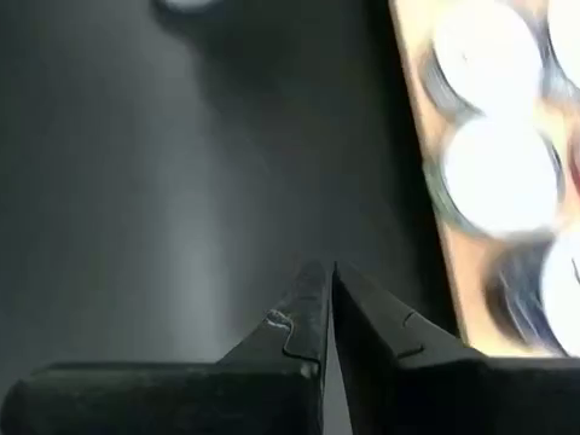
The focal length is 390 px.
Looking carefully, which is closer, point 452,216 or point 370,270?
point 452,216

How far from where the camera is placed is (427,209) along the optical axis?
1.088 feet

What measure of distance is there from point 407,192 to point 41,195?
30.2cm

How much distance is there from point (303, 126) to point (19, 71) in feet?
0.807

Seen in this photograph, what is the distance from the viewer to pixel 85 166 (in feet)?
1.068

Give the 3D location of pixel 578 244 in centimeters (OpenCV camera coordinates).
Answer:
(16.7, 1.6, 22.1)

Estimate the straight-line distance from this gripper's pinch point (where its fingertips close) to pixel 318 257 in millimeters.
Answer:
214

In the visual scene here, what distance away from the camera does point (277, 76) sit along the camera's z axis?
34.4cm

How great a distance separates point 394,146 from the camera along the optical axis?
13.33 inches

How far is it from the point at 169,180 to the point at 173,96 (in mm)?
74

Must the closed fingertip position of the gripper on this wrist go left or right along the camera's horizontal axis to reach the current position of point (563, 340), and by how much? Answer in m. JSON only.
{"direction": "right", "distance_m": 0.138}

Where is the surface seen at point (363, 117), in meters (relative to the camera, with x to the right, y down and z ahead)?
(0.064, -0.087, 0.341)

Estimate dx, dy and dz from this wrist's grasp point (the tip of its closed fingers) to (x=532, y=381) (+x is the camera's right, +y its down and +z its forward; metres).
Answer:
(0.009, -0.003, -0.074)

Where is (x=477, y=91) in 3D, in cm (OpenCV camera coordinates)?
(12.9, -8.7, 26.5)

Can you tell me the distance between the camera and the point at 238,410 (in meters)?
0.036

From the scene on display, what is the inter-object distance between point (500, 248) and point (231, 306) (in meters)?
0.208

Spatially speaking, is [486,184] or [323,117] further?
[323,117]

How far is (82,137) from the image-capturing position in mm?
329

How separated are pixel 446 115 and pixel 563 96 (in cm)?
9.2

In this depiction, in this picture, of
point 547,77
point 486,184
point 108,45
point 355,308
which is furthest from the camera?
point 108,45

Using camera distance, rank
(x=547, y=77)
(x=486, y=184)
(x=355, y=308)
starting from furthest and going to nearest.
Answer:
(x=547, y=77) → (x=486, y=184) → (x=355, y=308)

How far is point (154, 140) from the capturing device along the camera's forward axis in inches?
13.03

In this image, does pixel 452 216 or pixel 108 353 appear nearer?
pixel 452 216

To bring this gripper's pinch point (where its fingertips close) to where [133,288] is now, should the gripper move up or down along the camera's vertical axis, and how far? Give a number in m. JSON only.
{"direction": "down", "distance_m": 0.038}

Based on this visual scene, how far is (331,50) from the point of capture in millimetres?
350

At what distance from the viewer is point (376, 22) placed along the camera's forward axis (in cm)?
35.6

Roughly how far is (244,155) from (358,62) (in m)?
0.133
